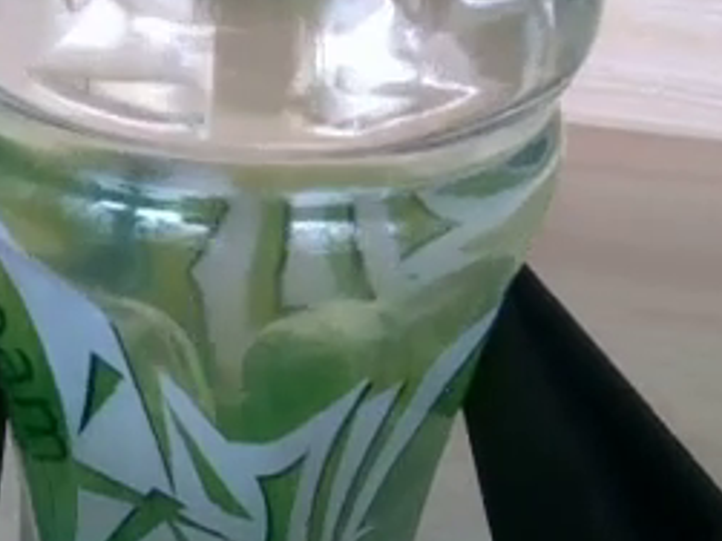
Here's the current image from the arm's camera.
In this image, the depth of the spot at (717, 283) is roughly 37.7 cm.
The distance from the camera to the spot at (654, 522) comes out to 9.5 cm.
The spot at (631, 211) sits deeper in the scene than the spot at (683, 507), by 31.9 cm.
